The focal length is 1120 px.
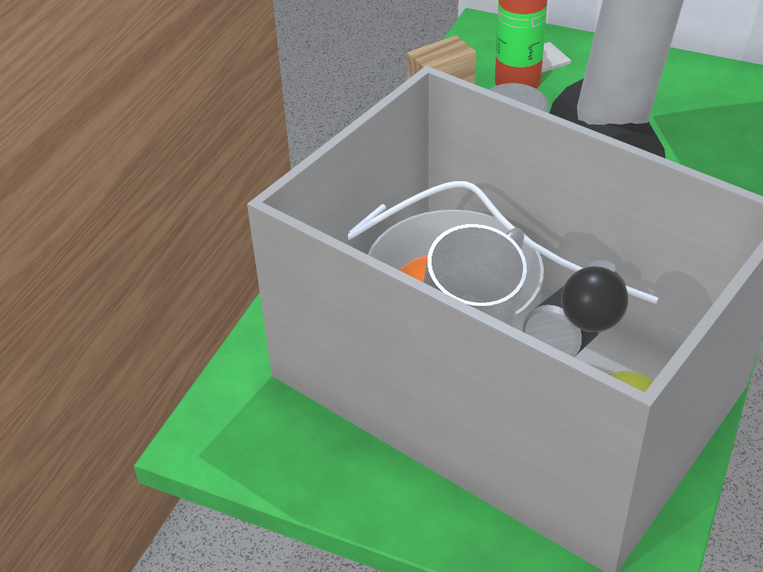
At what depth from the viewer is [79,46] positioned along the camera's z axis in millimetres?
1335

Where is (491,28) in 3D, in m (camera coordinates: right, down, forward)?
(0.153, -0.359, 1.563)

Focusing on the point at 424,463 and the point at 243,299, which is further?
the point at 243,299

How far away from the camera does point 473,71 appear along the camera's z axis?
4.710ft

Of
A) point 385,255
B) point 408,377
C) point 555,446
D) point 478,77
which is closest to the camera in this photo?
point 555,446

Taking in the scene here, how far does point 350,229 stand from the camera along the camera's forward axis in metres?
1.095

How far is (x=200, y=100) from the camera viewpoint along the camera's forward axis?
1634mm

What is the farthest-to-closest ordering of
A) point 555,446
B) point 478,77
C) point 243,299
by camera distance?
1. point 243,299
2. point 478,77
3. point 555,446

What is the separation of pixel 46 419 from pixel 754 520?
1.143 m

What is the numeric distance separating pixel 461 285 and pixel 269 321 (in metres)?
0.184

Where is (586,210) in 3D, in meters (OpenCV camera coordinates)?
(0.194, -0.071, 1.067)

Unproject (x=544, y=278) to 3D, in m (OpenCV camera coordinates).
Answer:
(0.168, -0.008, 1.158)

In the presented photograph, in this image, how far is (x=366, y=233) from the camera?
44.29 inches

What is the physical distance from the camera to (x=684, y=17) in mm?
1479

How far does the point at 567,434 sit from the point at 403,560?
194 mm

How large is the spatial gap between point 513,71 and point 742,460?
0.902m

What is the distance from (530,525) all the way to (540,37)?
0.675m

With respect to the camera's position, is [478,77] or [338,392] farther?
[478,77]

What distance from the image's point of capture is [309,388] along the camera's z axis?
1075 mm

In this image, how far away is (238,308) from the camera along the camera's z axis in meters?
1.939

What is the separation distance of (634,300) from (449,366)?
0.274 metres

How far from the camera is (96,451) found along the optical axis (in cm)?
161.8

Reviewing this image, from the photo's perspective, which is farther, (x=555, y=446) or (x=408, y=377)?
(x=408, y=377)
